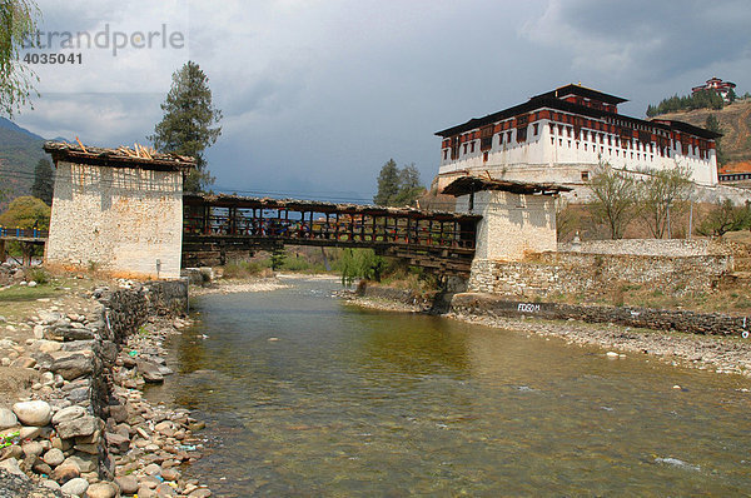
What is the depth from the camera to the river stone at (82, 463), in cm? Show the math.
Edge pixels: (67, 460), (96, 458)
Physical size across the line of sight ≈ 29.3 cm
Size in the image = √((96 - 67)² + (460 - 458)²) = 29 px
Focal length ≈ 500 px
Distance = focal length × physical size / size in the image = 500 × 29.3 / 29 = 505.2 cm
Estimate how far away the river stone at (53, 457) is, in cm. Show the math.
Edge pixels: (46, 463), (61, 450)
Physical size across the line of sight ≈ 19.4 cm
Size in the image = √((61 - 46)² + (463 - 450)²) = 20 px
Distance = focal length × physical size / size in the image = 500 × 19.4 / 20 = 485.0 cm
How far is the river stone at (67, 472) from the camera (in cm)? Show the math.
Edge pixels: (51, 476), (79, 466)
Physical size across the line of sight ≈ 28.6 cm
Size in the image = √((79 - 51)² + (476 - 466)²) = 30 px
Distance = focal length × physical size / size in the image = 500 × 28.6 / 30 = 476.7 cm
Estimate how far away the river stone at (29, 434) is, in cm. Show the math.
Edge pixels: (19, 430), (41, 430)
Physical size across the line of sight ≈ 21.4 cm
Size in the image = 41 - 19 = 22 px
Distance = focal length × physical size / size in the image = 500 × 21.4 / 22 = 486.4 cm
